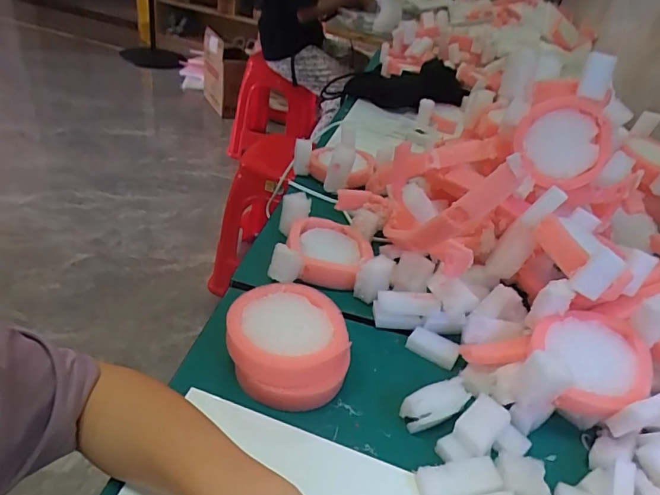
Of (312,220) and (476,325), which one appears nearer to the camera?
(476,325)

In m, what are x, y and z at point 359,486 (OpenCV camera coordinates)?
(0.022, 0.180, 0.347)

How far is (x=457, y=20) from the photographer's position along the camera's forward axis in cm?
176.0

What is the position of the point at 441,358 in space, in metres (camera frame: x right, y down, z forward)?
(0.111, 0.110, 0.459)

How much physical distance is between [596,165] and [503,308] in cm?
19.0

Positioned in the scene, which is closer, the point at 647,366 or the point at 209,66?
the point at 647,366

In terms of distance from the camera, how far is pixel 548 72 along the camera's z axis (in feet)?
1.859

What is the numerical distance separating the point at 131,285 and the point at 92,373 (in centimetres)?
126.1

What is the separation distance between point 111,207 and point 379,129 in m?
1.288

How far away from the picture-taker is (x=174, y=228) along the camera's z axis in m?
1.801

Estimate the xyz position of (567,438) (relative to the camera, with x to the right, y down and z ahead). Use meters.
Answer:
(0.216, 0.174, 0.420)

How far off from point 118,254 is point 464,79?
4.046 ft

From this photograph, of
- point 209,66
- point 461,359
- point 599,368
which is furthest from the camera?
point 209,66

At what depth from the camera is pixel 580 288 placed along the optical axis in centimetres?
41.1

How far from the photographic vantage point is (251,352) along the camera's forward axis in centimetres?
36.6

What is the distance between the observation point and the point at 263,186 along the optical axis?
129.0 centimetres

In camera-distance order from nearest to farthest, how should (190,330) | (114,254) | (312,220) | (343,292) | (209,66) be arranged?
(343,292) → (312,220) → (190,330) → (114,254) → (209,66)

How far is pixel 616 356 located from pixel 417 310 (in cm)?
17.6

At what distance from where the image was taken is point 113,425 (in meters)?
0.295

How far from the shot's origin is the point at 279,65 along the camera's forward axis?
2019 mm

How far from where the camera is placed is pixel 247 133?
2.288m

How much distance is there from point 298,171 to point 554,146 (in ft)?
1.218

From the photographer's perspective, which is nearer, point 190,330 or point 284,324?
point 284,324
